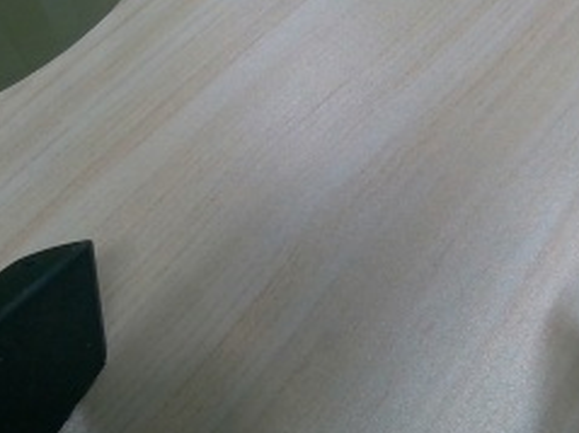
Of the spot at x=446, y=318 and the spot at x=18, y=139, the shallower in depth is the spot at x=446, y=318.
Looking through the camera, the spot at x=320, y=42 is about 132 millimetres away.
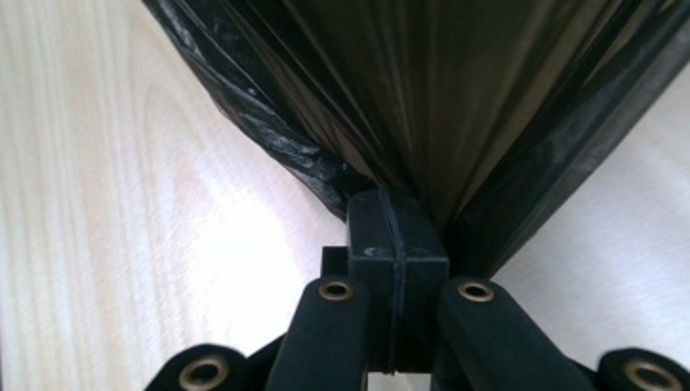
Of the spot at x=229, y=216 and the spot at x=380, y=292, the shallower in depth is the spot at x=380, y=292.
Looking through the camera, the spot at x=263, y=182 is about 130 millimetres away.
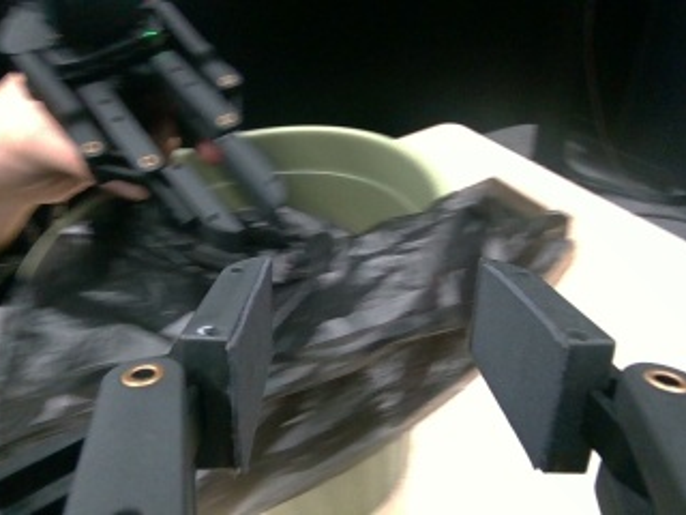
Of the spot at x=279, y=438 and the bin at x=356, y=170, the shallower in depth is the spot at x=279, y=438.
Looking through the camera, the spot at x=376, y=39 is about 1282 millimetres away.
